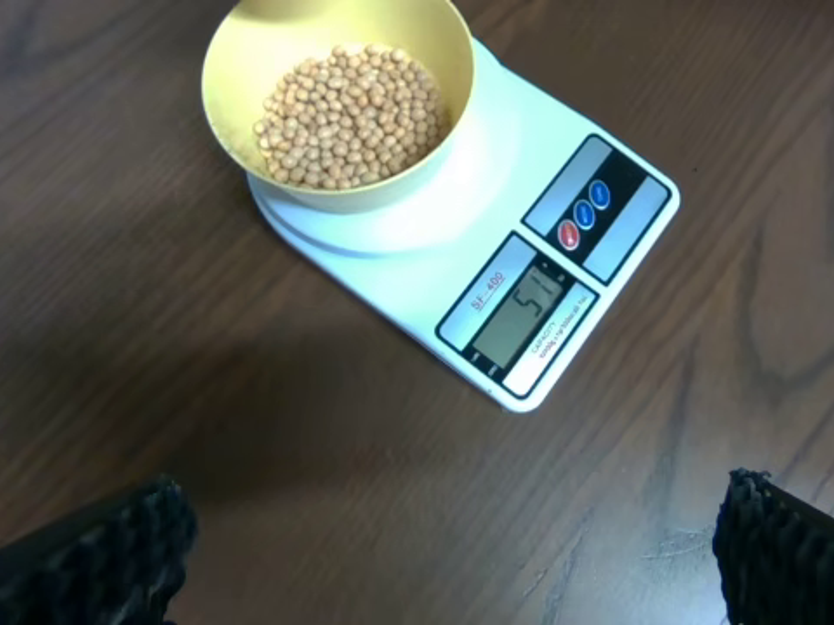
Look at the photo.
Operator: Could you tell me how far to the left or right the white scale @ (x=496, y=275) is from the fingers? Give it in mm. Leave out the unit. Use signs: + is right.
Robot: 18
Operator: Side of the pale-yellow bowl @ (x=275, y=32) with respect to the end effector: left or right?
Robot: left
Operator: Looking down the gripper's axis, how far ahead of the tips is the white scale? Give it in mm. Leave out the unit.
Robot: 189
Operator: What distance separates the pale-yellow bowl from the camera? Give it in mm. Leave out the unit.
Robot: 271
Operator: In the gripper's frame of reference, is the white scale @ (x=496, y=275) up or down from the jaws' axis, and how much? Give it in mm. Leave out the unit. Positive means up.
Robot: -34
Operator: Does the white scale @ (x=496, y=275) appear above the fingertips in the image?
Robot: yes
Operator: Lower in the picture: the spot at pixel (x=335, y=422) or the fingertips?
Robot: the fingertips
